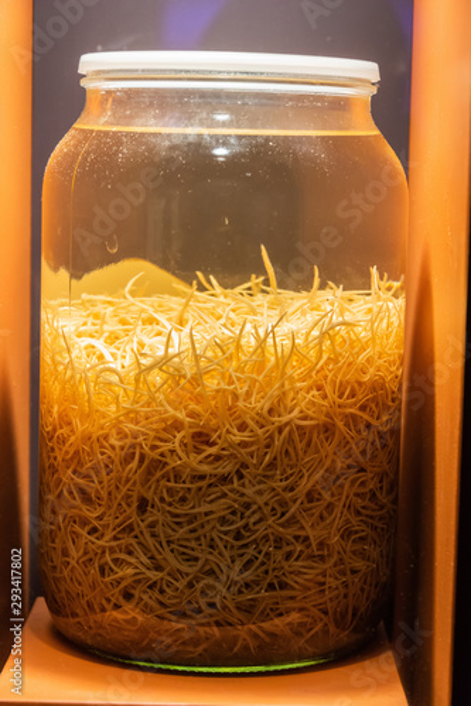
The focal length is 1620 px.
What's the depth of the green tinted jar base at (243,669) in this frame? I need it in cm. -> 66.0 cm
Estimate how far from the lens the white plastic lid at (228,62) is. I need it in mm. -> 638 mm
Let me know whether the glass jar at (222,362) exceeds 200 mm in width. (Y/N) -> N
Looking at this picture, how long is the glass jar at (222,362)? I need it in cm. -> 24.7 cm
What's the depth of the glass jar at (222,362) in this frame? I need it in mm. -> 641 mm
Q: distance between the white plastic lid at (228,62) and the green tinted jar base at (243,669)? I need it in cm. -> 24.4 cm
